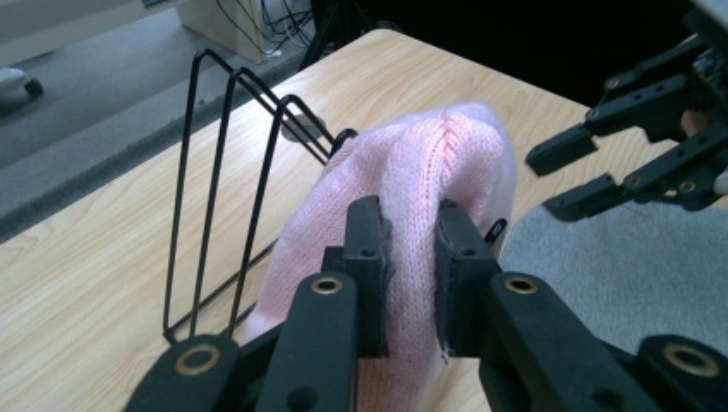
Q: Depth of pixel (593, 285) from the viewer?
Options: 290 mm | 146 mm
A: 290 mm
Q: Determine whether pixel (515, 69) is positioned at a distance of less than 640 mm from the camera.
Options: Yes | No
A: No
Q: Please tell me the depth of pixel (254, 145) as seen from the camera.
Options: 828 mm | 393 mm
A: 393 mm
